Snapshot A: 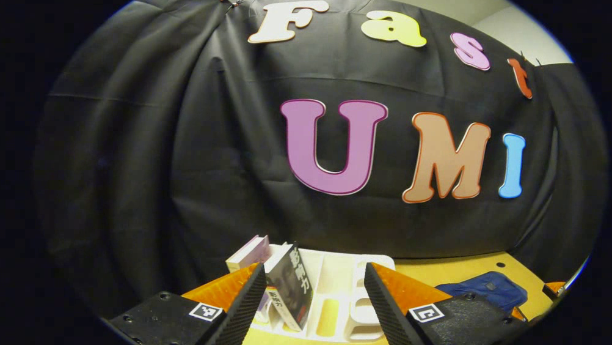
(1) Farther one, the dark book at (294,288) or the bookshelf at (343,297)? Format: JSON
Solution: {"value": "bookshelf"}
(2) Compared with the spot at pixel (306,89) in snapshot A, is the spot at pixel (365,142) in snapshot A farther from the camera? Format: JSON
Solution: {"value": false}
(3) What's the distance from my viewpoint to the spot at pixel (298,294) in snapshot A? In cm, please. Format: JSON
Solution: {"value_cm": 37.2}
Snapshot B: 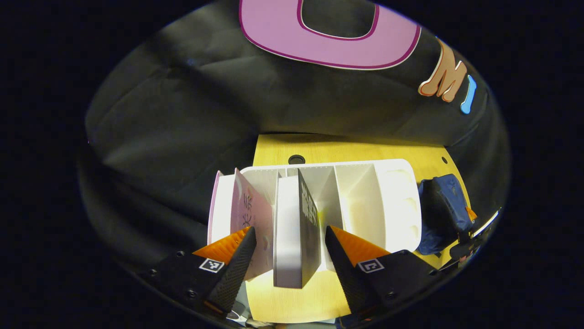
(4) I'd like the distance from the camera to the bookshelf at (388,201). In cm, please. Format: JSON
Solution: {"value_cm": 22.0}
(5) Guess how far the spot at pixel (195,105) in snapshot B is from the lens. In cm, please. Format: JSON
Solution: {"value_cm": 23.8}
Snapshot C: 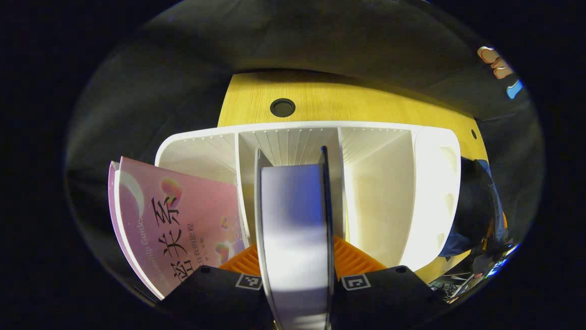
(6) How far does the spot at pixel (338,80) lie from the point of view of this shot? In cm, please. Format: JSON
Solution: {"value_cm": 34.3}
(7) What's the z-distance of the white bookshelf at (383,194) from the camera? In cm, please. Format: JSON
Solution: {"value_cm": 19.5}
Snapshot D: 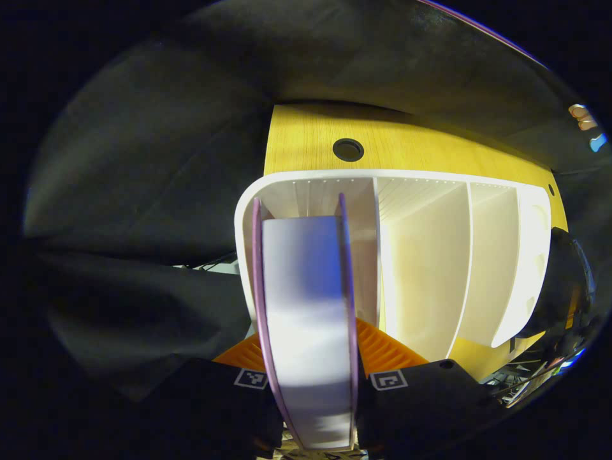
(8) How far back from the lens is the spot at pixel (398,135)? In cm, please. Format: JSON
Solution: {"value_cm": 33.4}
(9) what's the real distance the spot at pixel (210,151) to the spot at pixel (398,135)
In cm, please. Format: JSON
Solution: {"value_cm": 35.2}
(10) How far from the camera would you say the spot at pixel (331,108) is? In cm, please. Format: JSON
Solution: {"value_cm": 34.0}
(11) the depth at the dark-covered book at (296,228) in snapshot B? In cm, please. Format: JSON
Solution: {"value_cm": 13.6}
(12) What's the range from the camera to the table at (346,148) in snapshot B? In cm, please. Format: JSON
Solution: {"value_cm": 50.3}
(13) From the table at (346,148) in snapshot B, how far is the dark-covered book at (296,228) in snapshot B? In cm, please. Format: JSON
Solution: {"value_cm": 44.0}
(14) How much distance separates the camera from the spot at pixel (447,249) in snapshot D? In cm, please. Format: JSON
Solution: {"value_cm": 15.3}
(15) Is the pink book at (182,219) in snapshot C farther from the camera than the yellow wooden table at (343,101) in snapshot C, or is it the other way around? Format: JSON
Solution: {"value": "yellow wooden table"}
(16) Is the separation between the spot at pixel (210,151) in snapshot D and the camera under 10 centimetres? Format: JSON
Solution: {"value": false}
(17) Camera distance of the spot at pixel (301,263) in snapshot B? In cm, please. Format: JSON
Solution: {"value_cm": 11.2}
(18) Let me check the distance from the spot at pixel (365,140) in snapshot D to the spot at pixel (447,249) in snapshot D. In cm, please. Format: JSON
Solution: {"value_cm": 27.6}
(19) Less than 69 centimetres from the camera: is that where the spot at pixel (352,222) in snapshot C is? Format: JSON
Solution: {"value": true}
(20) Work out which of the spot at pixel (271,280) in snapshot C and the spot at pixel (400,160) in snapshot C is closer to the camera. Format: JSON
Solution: {"value": "spot at pixel (271,280) in snapshot C"}
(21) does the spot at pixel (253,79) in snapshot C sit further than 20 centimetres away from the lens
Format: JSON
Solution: {"value": true}
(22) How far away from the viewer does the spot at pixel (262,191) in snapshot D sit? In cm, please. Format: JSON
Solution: {"value_cm": 11.1}
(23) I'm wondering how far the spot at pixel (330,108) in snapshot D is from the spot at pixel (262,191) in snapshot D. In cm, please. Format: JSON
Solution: {"value_cm": 34.5}
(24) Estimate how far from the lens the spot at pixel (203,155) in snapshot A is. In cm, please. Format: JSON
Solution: {"value_cm": 52.2}
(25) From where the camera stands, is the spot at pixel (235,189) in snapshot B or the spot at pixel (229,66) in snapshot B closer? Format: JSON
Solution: {"value": "spot at pixel (235,189) in snapshot B"}
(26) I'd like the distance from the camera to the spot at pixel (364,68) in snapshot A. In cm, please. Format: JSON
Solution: {"value_cm": 48.5}
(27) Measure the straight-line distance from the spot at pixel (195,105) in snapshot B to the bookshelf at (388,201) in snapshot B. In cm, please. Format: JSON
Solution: {"value_cm": 44.3}
